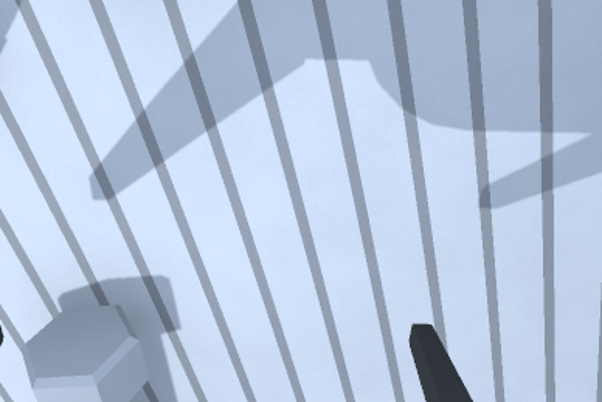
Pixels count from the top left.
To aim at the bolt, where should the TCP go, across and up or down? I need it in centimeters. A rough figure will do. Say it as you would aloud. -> left three centimetres, down three centimetres
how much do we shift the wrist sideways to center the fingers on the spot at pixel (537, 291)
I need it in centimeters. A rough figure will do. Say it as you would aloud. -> right ten centimetres
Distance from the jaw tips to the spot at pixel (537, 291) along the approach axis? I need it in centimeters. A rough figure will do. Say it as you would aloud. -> four centimetres
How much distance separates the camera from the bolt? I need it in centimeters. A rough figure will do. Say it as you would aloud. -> sixteen centimetres
